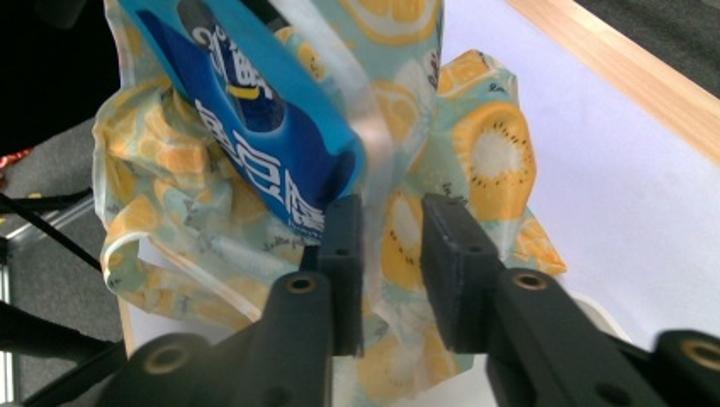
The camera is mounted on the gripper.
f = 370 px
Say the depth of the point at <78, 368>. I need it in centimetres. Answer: 53.7
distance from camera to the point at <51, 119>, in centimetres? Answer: 124.4
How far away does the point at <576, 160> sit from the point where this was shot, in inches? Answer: 12.6
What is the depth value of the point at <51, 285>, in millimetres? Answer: 1224
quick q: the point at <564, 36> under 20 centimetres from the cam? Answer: Nope.
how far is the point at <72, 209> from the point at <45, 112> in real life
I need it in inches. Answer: 13.8
